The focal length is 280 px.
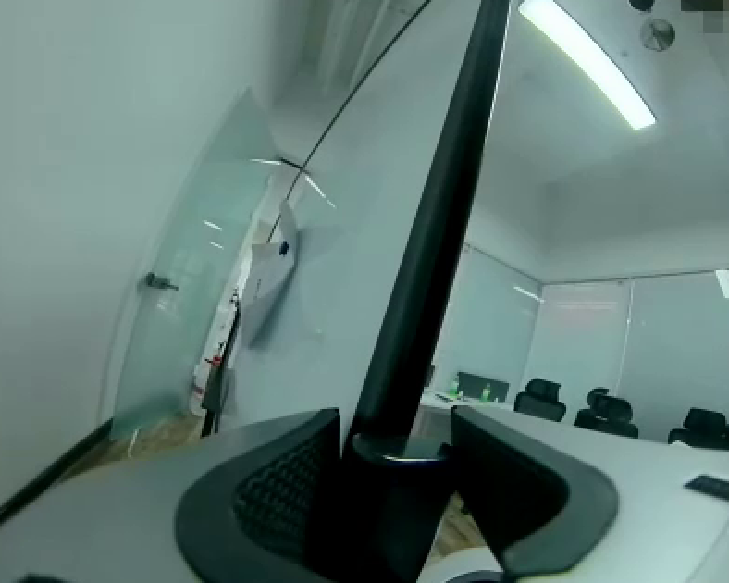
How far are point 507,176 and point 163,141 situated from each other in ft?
10.829

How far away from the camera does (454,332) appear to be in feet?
8.997

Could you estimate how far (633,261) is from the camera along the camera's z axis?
2006 millimetres

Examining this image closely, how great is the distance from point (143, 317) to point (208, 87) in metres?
1.323

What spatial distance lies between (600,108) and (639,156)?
0.768 metres

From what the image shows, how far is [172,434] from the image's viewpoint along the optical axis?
172.9cm

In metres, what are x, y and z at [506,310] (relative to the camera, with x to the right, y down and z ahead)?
(1.590, 0.220, 2.911)

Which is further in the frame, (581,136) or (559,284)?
(559,284)

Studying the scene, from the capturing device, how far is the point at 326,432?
9.7 cm

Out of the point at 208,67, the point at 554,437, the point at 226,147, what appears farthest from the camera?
the point at 226,147

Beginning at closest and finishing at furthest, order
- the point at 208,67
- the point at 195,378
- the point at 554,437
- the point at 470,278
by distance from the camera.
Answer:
the point at 554,437 → the point at 208,67 → the point at 195,378 → the point at 470,278

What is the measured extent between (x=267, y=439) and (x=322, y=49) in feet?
9.306

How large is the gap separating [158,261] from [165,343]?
2.054ft

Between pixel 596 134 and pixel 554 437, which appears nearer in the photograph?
pixel 554 437

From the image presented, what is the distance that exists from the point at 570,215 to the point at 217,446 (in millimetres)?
3907

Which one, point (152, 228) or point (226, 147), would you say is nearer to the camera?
point (152, 228)

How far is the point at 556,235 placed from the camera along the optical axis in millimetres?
3011

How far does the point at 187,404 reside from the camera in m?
2.139

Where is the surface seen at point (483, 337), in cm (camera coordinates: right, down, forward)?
(127.5, 50.9, 282.2)

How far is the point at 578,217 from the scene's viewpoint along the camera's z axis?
8.961ft

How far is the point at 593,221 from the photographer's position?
99.44 inches

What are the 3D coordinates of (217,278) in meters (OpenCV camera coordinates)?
(-1.205, -0.098, 2.174)

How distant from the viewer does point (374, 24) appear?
164.1 cm
